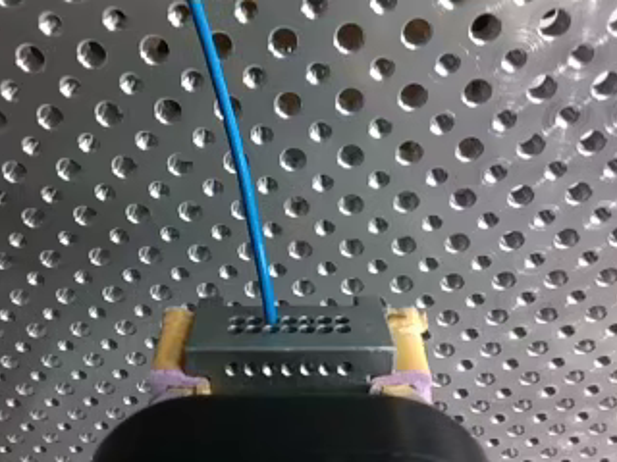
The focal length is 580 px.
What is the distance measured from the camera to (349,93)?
19.3 cm

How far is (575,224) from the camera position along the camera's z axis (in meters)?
0.220

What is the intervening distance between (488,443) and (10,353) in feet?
0.784

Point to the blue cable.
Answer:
[240,145]

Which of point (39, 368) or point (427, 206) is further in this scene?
point (39, 368)

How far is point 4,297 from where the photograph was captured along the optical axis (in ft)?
0.791

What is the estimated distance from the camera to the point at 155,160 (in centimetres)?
20.3

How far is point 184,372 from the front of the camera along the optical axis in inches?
4.26

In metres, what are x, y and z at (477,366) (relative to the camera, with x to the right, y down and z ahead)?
(0.076, 0.061, 0.265)

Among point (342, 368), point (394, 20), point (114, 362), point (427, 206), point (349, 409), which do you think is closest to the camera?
point (349, 409)

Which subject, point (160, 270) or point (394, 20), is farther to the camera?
point (160, 270)

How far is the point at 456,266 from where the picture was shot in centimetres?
23.1

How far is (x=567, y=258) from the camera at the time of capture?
9.01 inches

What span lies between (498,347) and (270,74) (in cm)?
15.8

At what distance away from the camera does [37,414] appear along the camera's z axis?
28.9 cm

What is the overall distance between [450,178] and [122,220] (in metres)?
0.122

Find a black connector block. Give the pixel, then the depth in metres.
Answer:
(288,351), 0.105 metres

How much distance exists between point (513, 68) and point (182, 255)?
5.33 inches

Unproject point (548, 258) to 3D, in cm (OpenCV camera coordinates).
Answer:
(9.3, 1.1, 22.9)
